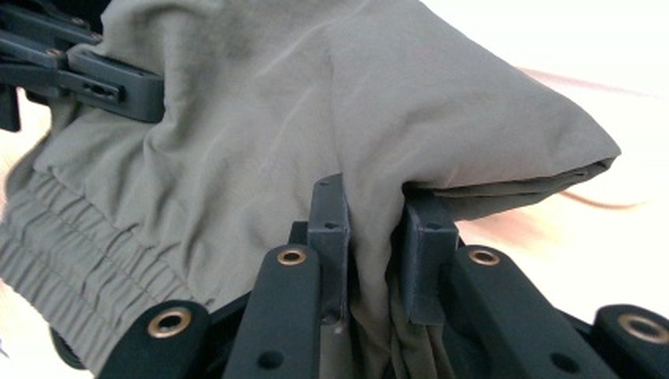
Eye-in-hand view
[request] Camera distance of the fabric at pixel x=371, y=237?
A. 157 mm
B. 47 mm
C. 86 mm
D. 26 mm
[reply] C
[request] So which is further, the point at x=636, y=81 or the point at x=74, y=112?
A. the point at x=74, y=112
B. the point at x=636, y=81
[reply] B
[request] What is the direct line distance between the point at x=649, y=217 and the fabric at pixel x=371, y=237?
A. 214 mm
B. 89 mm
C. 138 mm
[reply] A
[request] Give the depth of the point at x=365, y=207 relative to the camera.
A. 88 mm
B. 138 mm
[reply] A
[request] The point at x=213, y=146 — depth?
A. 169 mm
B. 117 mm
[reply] A
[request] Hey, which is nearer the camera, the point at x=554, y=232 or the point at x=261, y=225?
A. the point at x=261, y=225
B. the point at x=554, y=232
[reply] A
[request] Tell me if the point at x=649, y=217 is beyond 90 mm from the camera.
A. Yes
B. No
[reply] A
